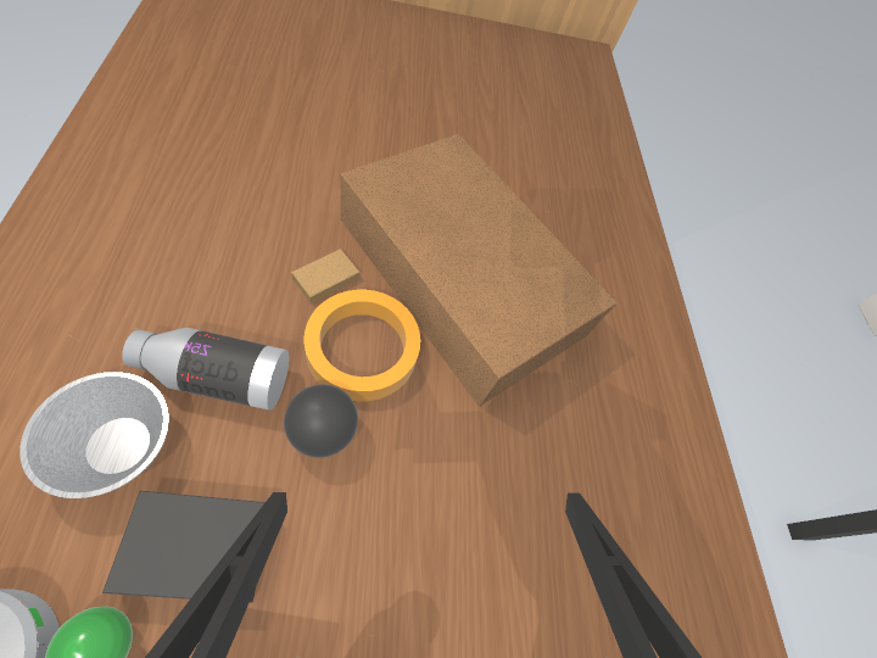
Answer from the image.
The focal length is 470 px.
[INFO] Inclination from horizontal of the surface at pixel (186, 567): 0°
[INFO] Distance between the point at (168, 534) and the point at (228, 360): 12.3 centimeters
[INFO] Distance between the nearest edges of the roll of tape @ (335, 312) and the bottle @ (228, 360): 1.4 centimeters
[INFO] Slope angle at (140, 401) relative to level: 59°
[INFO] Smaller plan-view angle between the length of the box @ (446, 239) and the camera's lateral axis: 54°
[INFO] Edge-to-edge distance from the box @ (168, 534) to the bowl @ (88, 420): 0.9 centimeters
